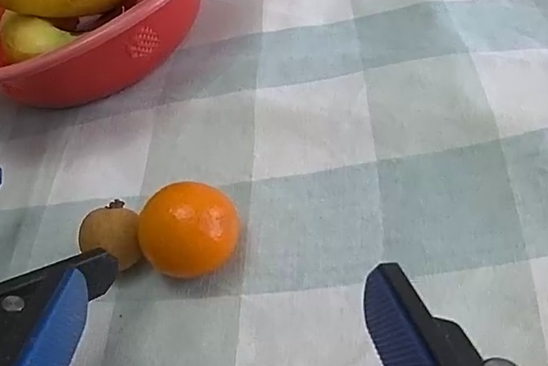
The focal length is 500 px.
Before the grasp: does the orange fit within a 5 centimeters grip aperture? (yes/no) Answer: yes
Estimate how far from the lens the orange is. (in cm) Answer: About 17.5 centimeters.
Which has the larger depth value, the small brown round fruit seen at (113, 226) or the green-and-white checked cloth? Answer: That's the green-and-white checked cloth.
distance the small brown round fruit seen at (113, 226) and the orange seen at (186, 222)
(in cm) Answer: Somewhere around 3.5 centimeters.
